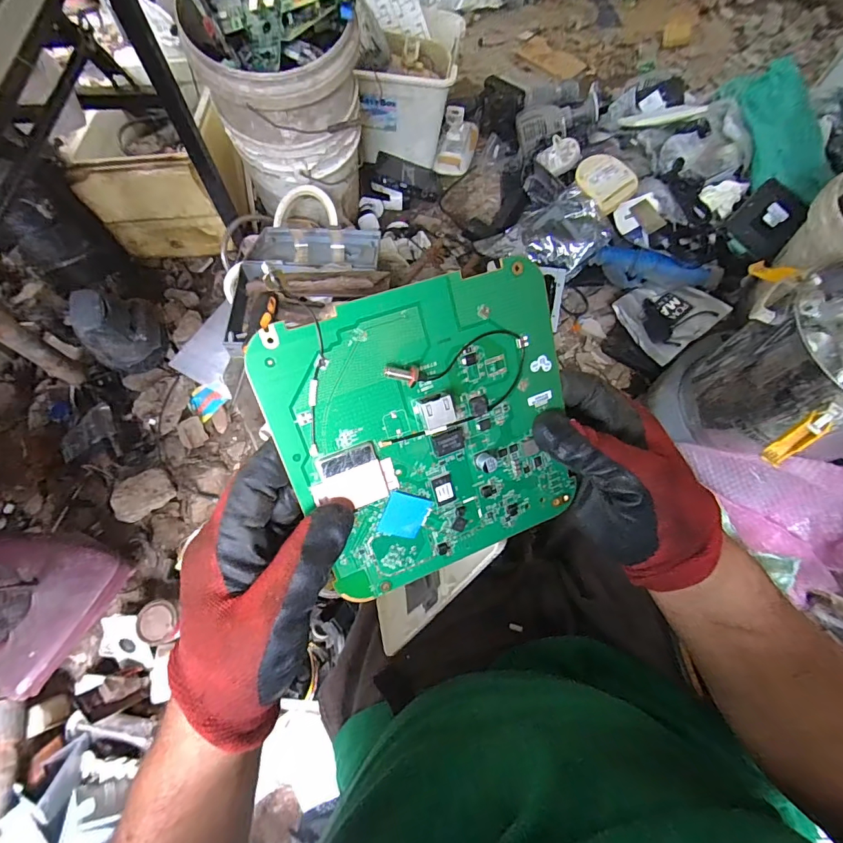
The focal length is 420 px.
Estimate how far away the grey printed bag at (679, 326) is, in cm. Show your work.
Opposite edges: (646, 355), (716, 298)
Physical span ≈ 21.7 cm
Span in pixels = √((716 − 646)² + (355 − 298)²) = 90 px
Distance from the camera = focal length × physical span ÷ span in pixels = 420 × 21.7 ÷ 90 = 101.3 cm
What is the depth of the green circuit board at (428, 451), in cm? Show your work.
Opposite edges: (262, 414), (553, 298)
Physical span ≈ 18.1 cm
Span in pixels = √((553 − 262)² + (414 − 298)²) = 313 px
Distance from the camera = focal length × physical span ÷ span in pixels = 420 × 18.1 ÷ 313 = 24.3 cm
